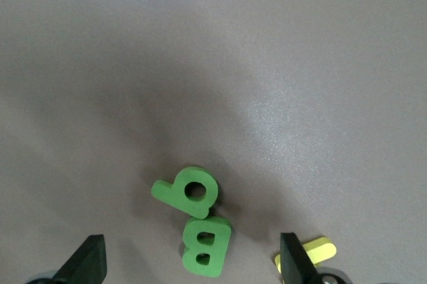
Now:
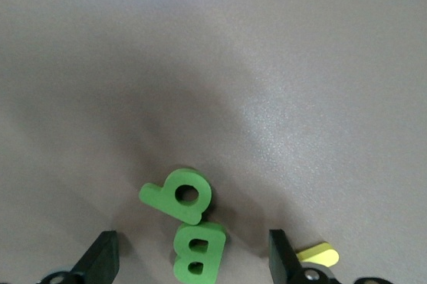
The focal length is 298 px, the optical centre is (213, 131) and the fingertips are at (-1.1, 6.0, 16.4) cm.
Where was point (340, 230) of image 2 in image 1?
[338, 225]
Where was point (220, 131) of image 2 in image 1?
[226, 132]
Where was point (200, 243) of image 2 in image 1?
[207, 236]
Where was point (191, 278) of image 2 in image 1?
[198, 268]
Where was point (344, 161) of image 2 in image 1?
[342, 161]
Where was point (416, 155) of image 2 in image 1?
[410, 156]
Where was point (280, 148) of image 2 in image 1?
[283, 149]
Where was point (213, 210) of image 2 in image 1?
[219, 205]
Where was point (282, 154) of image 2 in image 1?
[284, 154]
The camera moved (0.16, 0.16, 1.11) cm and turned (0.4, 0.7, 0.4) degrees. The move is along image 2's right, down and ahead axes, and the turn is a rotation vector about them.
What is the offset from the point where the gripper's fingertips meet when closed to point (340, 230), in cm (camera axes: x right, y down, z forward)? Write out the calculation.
Same point in image 1: (338, 225)
Lens distortion: small
Corrected for the turn = (338, 225) rotated by (-0.4, -0.7, -0.4) degrees = (335, 226)
Parallax in x = 335 - 340 = -5 px, too small to triangulate
Depth ~ 15.4 cm
Right of the camera ~ 6.7 cm
Down from the camera ~ 5.2 cm
Offset = (right, down, depth) - fingertips = (6.7, 5.2, 15.4) - (-1.1, 6.0, 16.4) = (7.8, -0.8, -1.0) cm
Between the fingers? no
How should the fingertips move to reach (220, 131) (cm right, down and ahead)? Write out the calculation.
Same point in image 1: (226, 132)
Lens distortion: small
Corrected for the turn = (226, 132) rotated by (-0.4, -0.7, -0.4) degrees = (222, 134)
Parallax in y = 134 - 131 = 3 px, too small to triangulate
Depth ~ 14.5 cm
Right of the camera = (x - centre x) * depth / focal length = (220 - 213) * 14.5 / 298 = 0.3 cm
Down from the camera = (y - centre y) * depth / focal length = (131 - 131) * 14.5 / 298 = 0.0 cm
Offset = (right, down, depth) - fingertips = (0.3, 0.0, 14.5) - (-1.1, 6.0, 16.4) = (1.4, -6.0, -1.9) cm
Between the fingers? no
